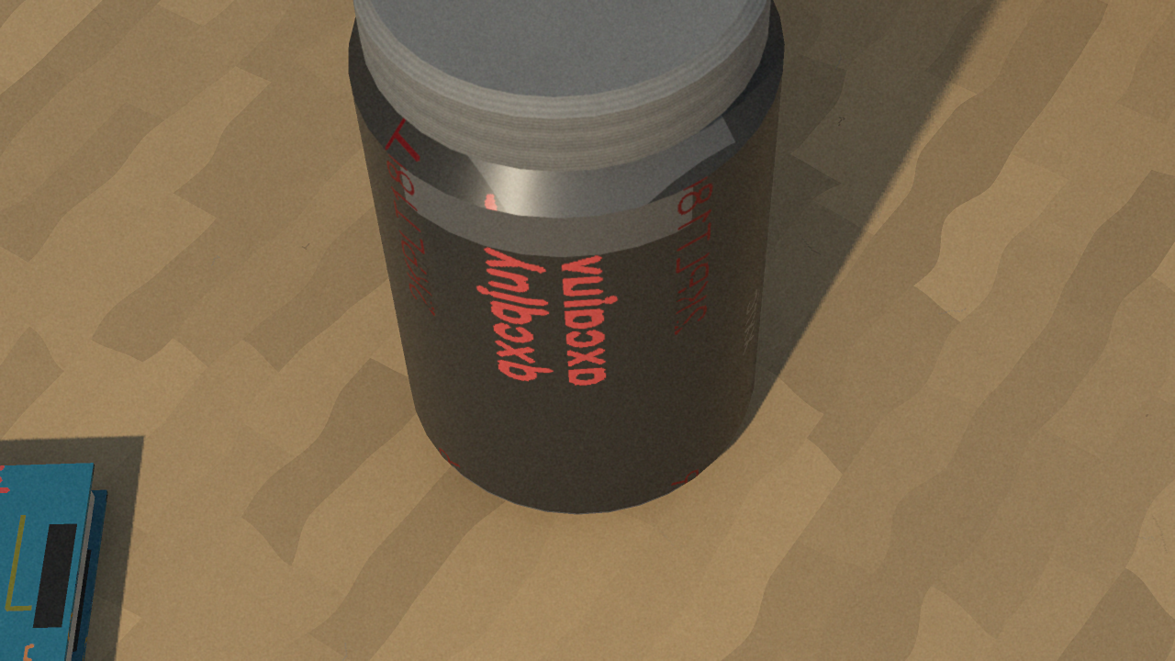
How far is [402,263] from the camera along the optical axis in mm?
288

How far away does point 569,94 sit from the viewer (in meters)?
0.242

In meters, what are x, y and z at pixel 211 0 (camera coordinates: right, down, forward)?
(-0.083, -0.073, 0.408)

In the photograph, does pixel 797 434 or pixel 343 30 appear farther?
pixel 343 30

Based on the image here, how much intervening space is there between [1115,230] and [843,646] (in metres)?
0.107

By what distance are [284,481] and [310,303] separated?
1.57 inches

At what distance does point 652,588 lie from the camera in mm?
325

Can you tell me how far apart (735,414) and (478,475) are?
1.84 inches

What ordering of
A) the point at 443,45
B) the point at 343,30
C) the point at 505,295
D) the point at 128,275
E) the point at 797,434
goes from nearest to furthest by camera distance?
the point at 443,45 → the point at 505,295 → the point at 797,434 → the point at 128,275 → the point at 343,30

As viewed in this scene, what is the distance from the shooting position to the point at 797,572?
32.6cm

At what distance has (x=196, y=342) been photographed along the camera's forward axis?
0.357 meters

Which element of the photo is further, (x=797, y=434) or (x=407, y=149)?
(x=797, y=434)

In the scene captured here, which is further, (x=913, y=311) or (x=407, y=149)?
(x=913, y=311)

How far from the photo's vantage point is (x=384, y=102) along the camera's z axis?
0.264 metres

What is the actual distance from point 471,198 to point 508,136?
0.047 feet

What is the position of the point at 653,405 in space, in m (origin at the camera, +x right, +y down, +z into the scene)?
(0.011, 0.012, 0.302)

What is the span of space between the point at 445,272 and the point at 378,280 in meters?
0.090

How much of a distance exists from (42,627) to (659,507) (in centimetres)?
10.9

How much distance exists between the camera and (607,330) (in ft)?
0.918

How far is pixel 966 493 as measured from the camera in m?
0.334

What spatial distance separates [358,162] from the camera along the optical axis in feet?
1.250

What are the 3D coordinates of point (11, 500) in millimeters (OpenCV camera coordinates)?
(-102, 30, 326)

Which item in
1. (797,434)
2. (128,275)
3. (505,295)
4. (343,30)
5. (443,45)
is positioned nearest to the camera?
(443,45)
